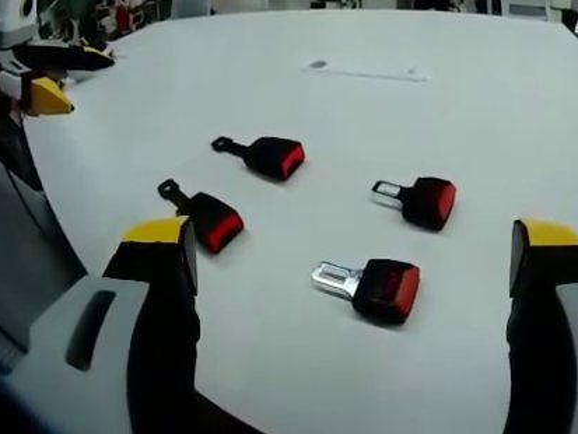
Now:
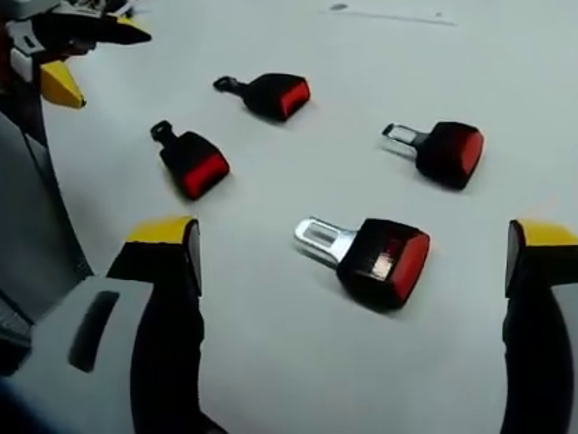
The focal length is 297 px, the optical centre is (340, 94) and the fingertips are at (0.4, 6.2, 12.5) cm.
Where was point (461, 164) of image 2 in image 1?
[438, 211]
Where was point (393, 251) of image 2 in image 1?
[394, 282]
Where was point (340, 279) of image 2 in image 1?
[355, 308]
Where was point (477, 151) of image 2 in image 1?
[451, 200]
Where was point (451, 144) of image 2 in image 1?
[430, 196]
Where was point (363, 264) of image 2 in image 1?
[371, 293]
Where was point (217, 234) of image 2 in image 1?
[240, 280]
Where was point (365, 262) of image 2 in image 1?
[373, 291]
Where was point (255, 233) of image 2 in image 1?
[275, 278]
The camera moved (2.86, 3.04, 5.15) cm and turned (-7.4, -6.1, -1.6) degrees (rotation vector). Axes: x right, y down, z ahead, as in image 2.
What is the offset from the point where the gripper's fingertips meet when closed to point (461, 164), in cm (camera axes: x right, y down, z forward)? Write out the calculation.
In image 1: (438, 211)
Lens distortion: too large to triangulate
Estimated depth ≈ 21.4 cm
Right of the camera ≈ 9.4 cm
Down from the camera ≈ 5.5 cm
From the fingertips = (right, down, depth) - fingertips = (9.4, 5.5, 21.4) - (0.4, 6.2, 12.5) = (9.0, -0.7, 8.9) cm
Between the fingers? no
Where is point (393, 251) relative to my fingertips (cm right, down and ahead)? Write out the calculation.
In image 1: (394, 282)
Lens distortion: too large to triangulate
Estimated depth ≈ 15.8 cm
Right of the camera ≈ 3.2 cm
Down from the camera ≈ 9.4 cm
From the fingertips = (right, down, depth) - fingertips = (3.2, 9.4, 15.8) - (0.4, 6.2, 12.5) = (2.8, 3.2, 3.3) cm
Between the fingers? no
